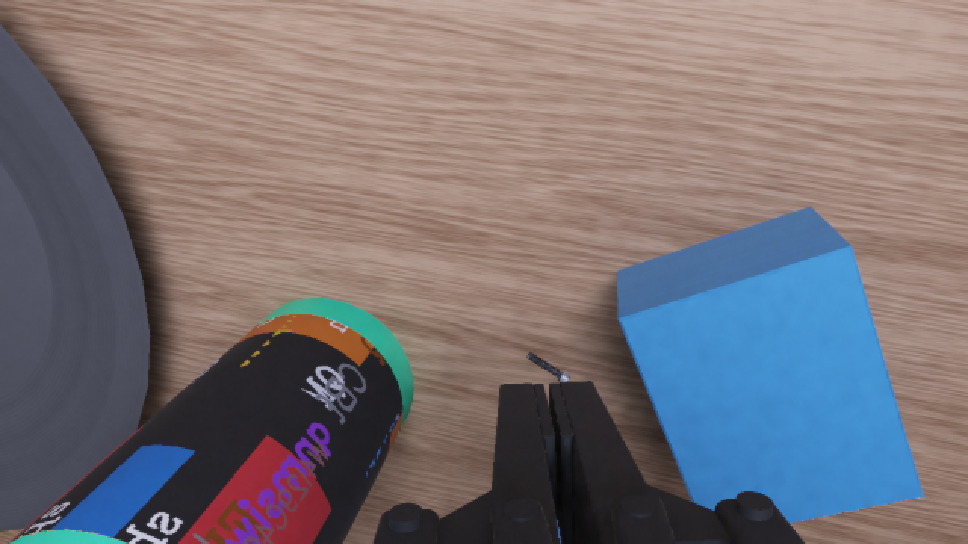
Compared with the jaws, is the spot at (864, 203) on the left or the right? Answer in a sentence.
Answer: In this image, the spot at (864, 203) sits on the gripper's right.
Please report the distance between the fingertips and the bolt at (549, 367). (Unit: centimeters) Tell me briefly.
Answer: Distance from the fingertips to the bolt at (549, 367): 10.1 cm.
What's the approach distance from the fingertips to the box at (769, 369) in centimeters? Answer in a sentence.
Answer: The axial distance from the jaws to the box at (769, 369) is 4.7 cm.
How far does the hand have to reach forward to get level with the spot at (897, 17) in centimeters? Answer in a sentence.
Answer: The approach depth from the fingertips to the spot at (897, 17) is about 6.8 cm.
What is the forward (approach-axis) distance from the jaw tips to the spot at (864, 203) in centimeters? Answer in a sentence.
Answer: The spot at (864, 203) lies ahead of the gripper tips, along the gripper axis, by 7.5 cm.
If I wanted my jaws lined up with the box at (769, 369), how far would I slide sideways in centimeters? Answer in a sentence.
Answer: The left/right gap between the gripper fingers and the box at (769, 369) measures 6.6 cm right.
